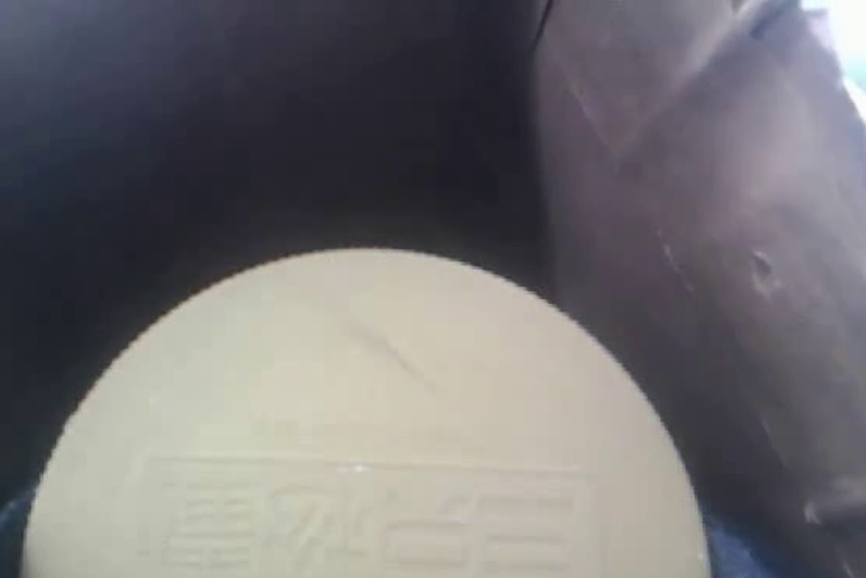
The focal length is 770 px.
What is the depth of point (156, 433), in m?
0.081
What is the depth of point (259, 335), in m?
0.086
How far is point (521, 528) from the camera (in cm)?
7.7
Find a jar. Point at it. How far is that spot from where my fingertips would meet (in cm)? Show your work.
Where the fingertips would meet: pixel (368, 543), depth ≈ 12.0 cm
Jar: pixel (366, 514), depth ≈ 7.7 cm
Forward = object depth − fingertip depth = 7.7 − 12.0 = -4.3 cm
Right of the fingertips ≈ 0.0 cm
Down from the fingertips ≈ -1.4 cm
Distance = √(forward² + right² + down²) = √((-4.3)² + 0.0² + (-1.4)²) = 4.5 cm
